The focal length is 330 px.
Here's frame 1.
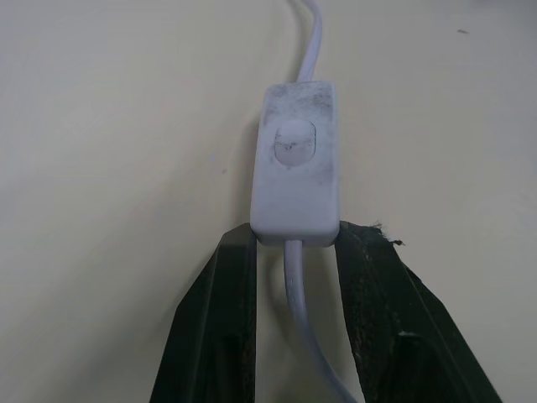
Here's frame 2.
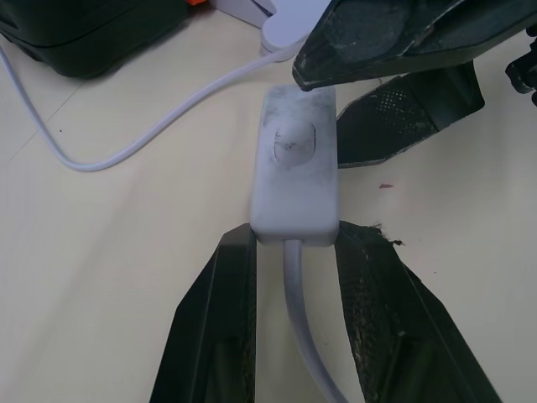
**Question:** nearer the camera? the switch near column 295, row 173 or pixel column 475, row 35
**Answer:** pixel column 475, row 35

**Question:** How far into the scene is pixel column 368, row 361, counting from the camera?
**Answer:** 69 mm

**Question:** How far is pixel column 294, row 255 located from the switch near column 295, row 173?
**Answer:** 23 mm

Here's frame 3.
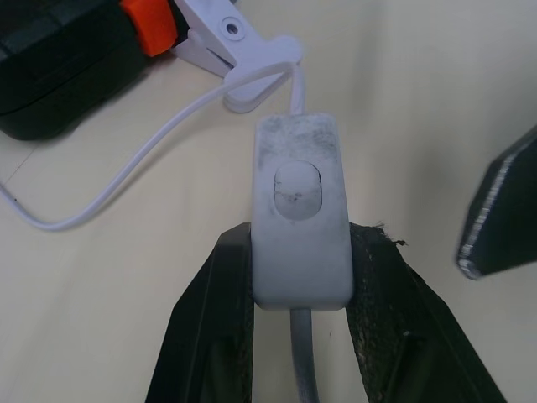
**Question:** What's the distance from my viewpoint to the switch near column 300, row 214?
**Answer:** 80 mm

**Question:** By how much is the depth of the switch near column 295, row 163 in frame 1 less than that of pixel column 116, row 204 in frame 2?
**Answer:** 100 mm

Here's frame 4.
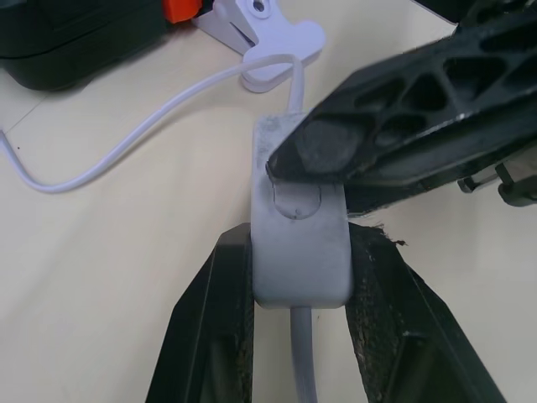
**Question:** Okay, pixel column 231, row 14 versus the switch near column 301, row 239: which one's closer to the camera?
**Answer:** the switch near column 301, row 239

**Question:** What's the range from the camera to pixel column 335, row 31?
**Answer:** 270 mm

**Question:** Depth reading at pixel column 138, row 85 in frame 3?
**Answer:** 259 mm

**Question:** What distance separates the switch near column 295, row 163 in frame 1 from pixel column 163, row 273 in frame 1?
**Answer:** 54 mm

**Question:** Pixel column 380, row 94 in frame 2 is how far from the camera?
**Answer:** 126 mm

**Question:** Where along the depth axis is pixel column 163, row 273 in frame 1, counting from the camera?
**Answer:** 104 mm

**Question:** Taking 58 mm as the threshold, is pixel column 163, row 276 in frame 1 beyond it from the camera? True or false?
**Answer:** true

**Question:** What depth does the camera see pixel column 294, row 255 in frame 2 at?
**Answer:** 89 mm

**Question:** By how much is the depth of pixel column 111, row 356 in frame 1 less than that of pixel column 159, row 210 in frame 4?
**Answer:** 95 mm

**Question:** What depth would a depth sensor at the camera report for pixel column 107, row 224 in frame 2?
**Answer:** 186 mm

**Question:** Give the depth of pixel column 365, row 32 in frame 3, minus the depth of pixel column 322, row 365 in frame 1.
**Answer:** 184 mm

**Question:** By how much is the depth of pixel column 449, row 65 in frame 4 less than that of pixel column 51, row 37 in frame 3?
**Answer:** 119 mm

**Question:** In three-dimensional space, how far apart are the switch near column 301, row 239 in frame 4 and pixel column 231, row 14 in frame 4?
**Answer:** 206 mm

